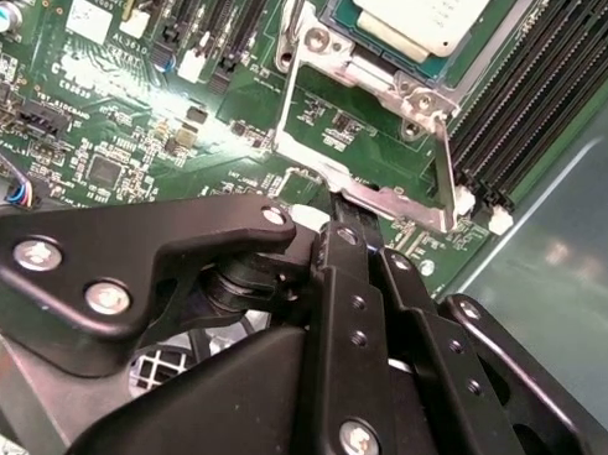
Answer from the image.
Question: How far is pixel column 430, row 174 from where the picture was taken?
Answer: 20.6 centimeters

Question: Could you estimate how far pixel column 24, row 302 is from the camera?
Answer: 6.4 centimeters

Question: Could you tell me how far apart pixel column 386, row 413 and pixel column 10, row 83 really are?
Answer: 17.9 centimeters

